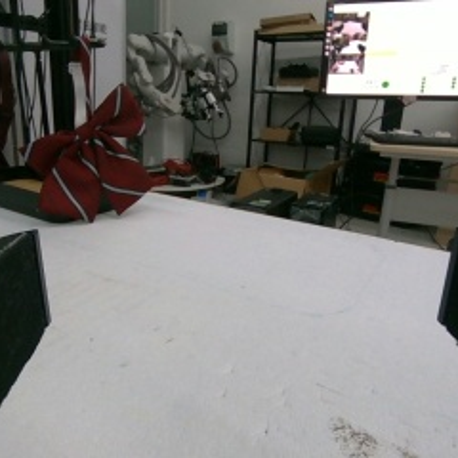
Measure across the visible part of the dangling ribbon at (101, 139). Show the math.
Real span ≈ 14.8 cm
Edge pixels: (63, 215), (127, 89)
Apparent span = √((127 − 63)² + (215 − 89)²) = 141 px
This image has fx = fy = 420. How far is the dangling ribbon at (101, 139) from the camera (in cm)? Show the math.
Distance = focal length × real span ÷ apparent span = 420 × 14.8 ÷ 141 = 44.1 cm
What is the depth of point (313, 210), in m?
1.766
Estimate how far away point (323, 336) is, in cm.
24.7
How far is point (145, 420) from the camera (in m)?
0.180
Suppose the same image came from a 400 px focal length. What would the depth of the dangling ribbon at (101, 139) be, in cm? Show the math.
Distance = focal length × real span ÷ apparent span = 400 × 14.8 ÷ 141 = 42.0 cm
